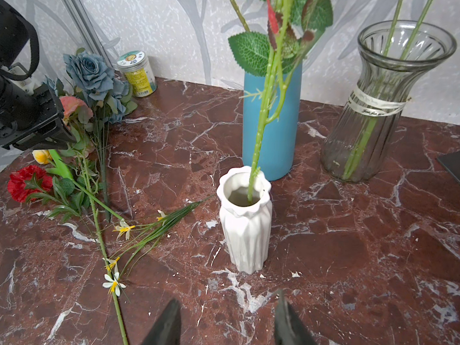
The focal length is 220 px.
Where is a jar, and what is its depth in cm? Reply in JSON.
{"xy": [134, 65], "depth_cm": 57.9}
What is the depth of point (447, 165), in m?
0.406
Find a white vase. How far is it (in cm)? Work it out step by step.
Location: (245, 222)
Opposite edges: (220, 221), (271, 218)
Span in the image = sqrt((271 - 220)^2 + (221 - 218)^2) = 51 px
True span: about 5.3 cm
Distance from the camera = focal length * true span / span in the image = 220 * 5.3 / 51 = 22.9 cm
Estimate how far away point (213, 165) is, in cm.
47.2
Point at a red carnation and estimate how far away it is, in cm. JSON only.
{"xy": [16, 187], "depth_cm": 45.0}
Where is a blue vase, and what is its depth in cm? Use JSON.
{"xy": [280, 131], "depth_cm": 33.6}
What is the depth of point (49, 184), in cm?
48.8
